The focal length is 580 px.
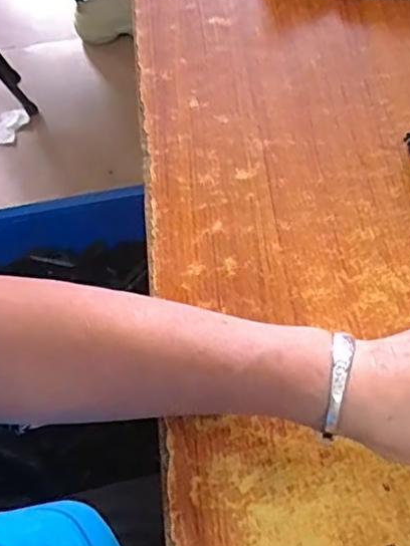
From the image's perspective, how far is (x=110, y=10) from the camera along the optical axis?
1249 mm

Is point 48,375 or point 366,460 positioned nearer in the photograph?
point 48,375

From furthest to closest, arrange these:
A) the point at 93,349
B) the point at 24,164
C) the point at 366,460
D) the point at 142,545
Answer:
the point at 24,164, the point at 142,545, the point at 366,460, the point at 93,349

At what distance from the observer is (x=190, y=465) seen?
1.096ft

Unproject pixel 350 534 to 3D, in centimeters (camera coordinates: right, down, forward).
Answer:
(7.8, 14.1, 31.1)

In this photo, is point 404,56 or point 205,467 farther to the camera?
point 404,56

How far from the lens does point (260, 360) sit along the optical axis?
0.283m

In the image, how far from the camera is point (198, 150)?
16.94 inches

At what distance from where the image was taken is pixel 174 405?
1.029 ft

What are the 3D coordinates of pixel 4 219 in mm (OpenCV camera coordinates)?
(-259, -70, 770)

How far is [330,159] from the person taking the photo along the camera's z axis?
1.371 feet

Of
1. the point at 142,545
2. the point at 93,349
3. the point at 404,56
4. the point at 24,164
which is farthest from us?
the point at 24,164

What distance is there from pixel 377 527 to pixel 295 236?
185 millimetres

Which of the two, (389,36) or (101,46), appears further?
(101,46)

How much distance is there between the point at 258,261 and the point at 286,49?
196mm

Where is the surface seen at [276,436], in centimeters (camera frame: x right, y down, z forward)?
(4.2, 9.5, 33.7)

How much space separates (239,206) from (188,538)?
0.703 feet

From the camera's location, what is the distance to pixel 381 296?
37.0 centimetres

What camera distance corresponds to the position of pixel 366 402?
273 mm

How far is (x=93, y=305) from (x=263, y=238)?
0.454ft

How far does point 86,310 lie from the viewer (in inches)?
11.84

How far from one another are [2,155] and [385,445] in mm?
1111

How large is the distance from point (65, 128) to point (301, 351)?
1091mm
